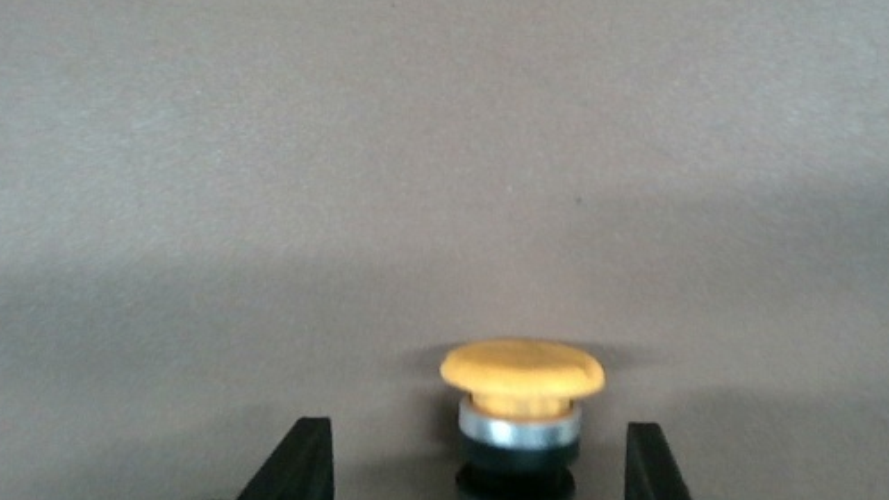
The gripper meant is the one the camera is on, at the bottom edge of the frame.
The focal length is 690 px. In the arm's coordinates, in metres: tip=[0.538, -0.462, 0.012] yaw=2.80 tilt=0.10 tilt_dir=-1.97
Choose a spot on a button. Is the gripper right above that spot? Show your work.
Button: at (522, 441)
Spot straight below the gripper: (478, 476)
Error right in the picture ≈ 0.011 m
Error up in the picture ≈ 0.011 m
Picture right, in the arm's axes = (cos(yaw), sin(yaw)) = (cos(2.80), sin(2.80)) = (-0.942, 0.335)
Picture up, in the arm's axes = (-sin(yaw), cos(yaw)) = (-0.335, -0.942)
Move = error right × picture right + error up × picture up = 0.011 × (-0.942, 0.335) + 0.011 × (-0.335, -0.942) = (-0.014, -0.007) m
Target = tip + move = (0.538, -0.462) + (-0.014, -0.007) = (0.524, -0.469) m
Length of the move = √((-0.014)² + (-0.007)²) = 0.016 m
Lined up (within 0.02 m)? 0.016 < 0.02, so yes
